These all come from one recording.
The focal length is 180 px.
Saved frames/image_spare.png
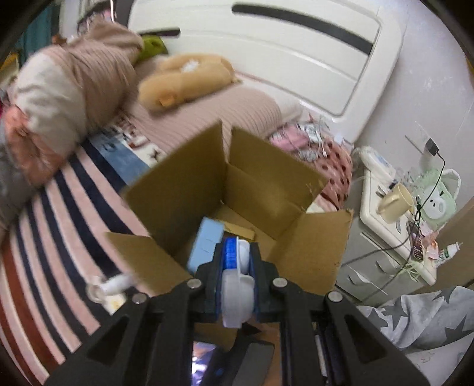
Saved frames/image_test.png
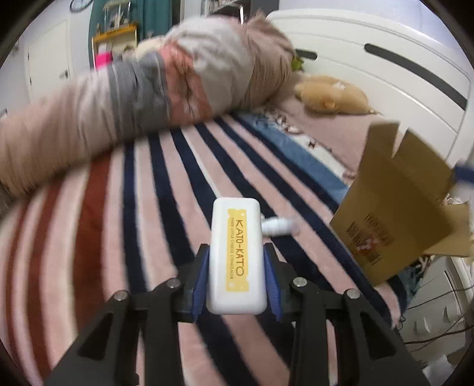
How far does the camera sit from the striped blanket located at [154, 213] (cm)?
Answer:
27.5
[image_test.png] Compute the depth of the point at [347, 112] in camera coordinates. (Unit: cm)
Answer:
43.7
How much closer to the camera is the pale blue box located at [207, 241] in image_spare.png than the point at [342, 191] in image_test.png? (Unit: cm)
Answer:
13.2
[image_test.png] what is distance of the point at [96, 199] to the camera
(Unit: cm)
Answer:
28.9
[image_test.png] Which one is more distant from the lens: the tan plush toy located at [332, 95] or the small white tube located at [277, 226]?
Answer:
tan plush toy
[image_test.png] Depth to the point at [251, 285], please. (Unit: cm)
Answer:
9.5
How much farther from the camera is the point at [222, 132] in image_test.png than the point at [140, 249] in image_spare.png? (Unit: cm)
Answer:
33.3
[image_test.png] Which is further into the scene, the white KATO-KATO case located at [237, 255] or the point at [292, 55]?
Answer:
point at [292, 55]
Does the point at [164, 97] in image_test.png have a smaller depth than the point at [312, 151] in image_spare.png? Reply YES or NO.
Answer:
YES.
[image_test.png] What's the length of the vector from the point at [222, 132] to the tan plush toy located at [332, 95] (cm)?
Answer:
34.4
